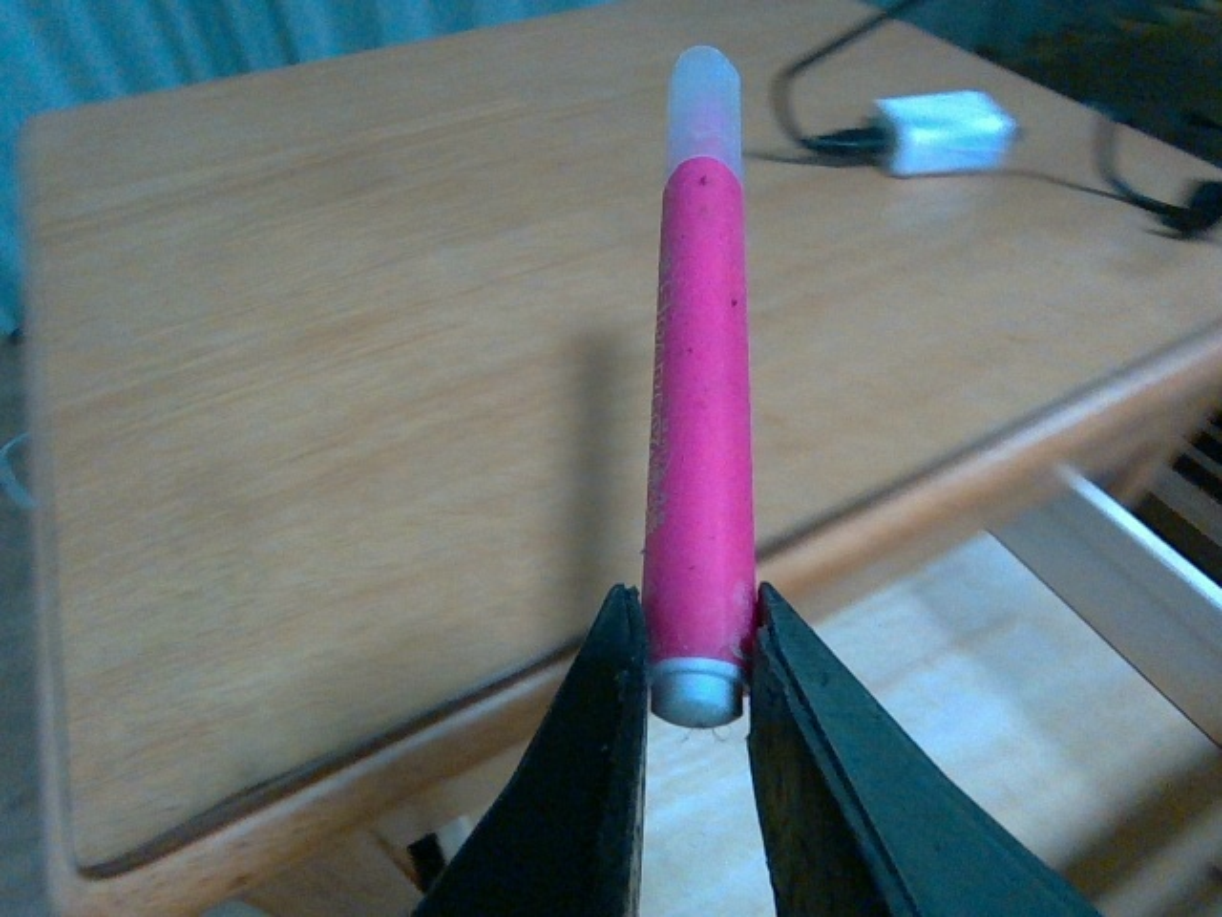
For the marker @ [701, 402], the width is 0.6 inches.
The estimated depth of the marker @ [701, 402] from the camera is 4.5 inches.
